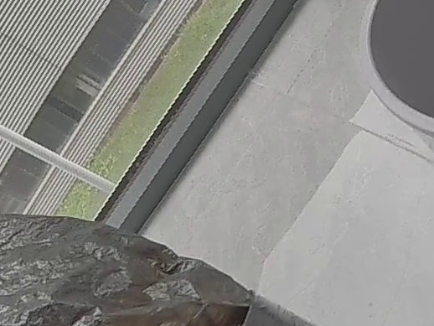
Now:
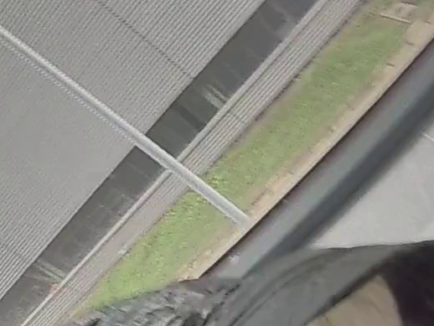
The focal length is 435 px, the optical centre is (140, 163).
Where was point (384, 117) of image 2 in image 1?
[213, 68]
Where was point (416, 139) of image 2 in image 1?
[245, 83]
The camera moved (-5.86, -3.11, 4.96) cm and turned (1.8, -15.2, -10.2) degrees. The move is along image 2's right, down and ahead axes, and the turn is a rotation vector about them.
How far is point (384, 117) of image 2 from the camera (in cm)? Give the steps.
In image 1: (213, 68)
Lens distortion: too large to triangulate
Depth ≈ 74.8 cm
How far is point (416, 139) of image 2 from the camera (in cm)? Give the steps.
In image 1: (245, 83)
Lens distortion: too large to triangulate
Depth ≈ 70.6 cm
